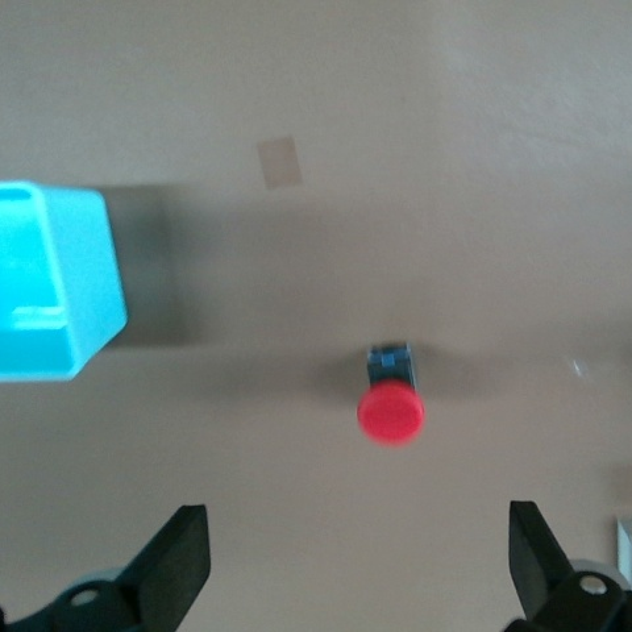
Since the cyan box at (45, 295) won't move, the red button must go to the left in the image to meet it.
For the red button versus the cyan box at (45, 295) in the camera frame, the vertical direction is down.
